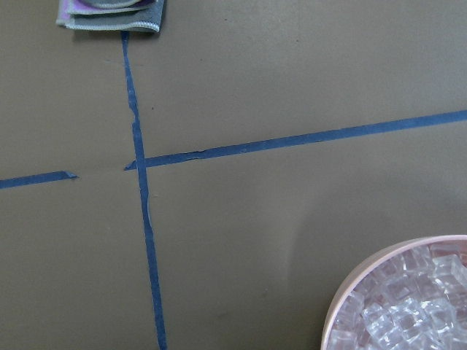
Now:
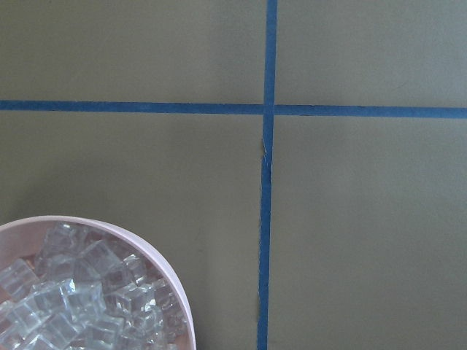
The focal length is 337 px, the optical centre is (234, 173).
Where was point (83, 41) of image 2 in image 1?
[337, 71]
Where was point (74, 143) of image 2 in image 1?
[345, 169]
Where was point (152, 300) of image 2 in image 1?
out of view
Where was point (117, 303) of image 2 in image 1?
out of view
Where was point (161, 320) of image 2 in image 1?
out of view
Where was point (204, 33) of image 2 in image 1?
[456, 43]
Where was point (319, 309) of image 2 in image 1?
out of view
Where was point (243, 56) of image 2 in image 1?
out of view
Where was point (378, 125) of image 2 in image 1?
out of view
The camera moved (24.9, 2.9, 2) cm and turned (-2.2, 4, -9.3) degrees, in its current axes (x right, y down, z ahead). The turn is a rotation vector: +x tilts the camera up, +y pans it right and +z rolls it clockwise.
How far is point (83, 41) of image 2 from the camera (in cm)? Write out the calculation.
Match in image 1: (337, 71)
Lens distortion: small
Without the rotation = (337, 71) rotated by (2.2, -4, 9.3) degrees = (329, 75)
Shift in x = 329 − 83 = 246 px
Pixels from centre = 329 − 234 = 95 px
Depth = (focal length × move right − pixels from centre × move ahead) ÷ shift = (337 × 24.9 − 95 × 2) ÷ 246 = (8391.3 − 190) ÷ 246 = 8201.3 ÷ 246 = 33.3 cm
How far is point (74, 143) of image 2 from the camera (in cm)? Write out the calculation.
Match in image 1: (345, 169)
Lens distortion: small
Without the rotation = (345, 169) rotated by (2.2, -4, 9.3) degrees = (320, 172)
Shift in x = 320 − 74 = 246 px
Pixels from centre = 320 − 234 = 86 px
Depth = (focal length × move right − pixels from centre × move ahead) ÷ shift = (337 × 24.9 − 86 × 2) ÷ 246 = (8391.3 − 172) ÷ 246 = 8219.3 ÷ 246 = 33.4 cm
